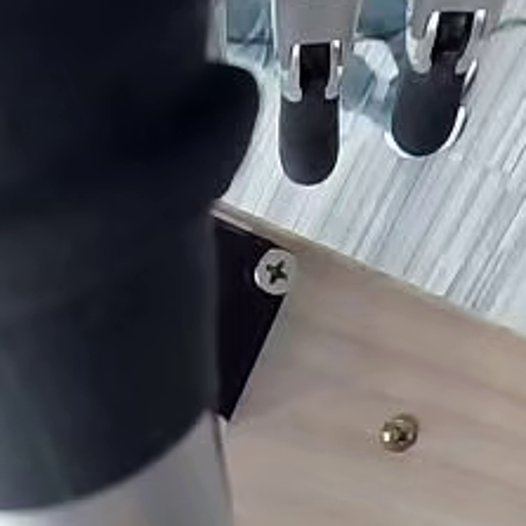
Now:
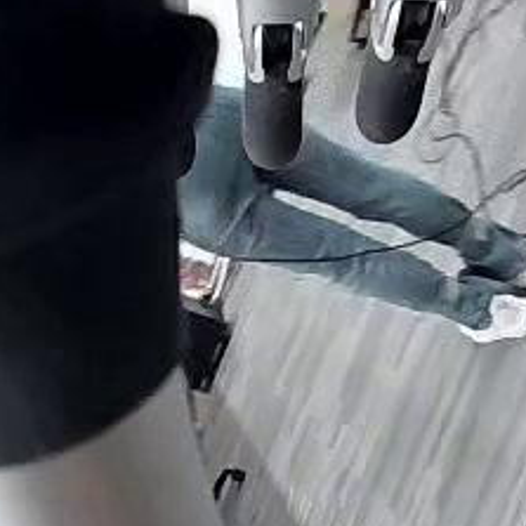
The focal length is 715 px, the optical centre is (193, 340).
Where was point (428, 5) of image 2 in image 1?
on the gripper
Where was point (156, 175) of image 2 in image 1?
on the gripper
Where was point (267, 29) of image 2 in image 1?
on the gripper
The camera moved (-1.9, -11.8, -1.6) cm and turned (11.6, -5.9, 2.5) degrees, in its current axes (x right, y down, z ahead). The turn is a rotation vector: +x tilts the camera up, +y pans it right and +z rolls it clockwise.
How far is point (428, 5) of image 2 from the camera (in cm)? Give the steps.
In image 1: it moves with the camera, so can't triangulate
Depth by eye ≈ 13.6 cm
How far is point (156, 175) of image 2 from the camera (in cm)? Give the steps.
In image 1: it moves with the camera, so can't triangulate
Depth by eye ≈ 7.1 cm
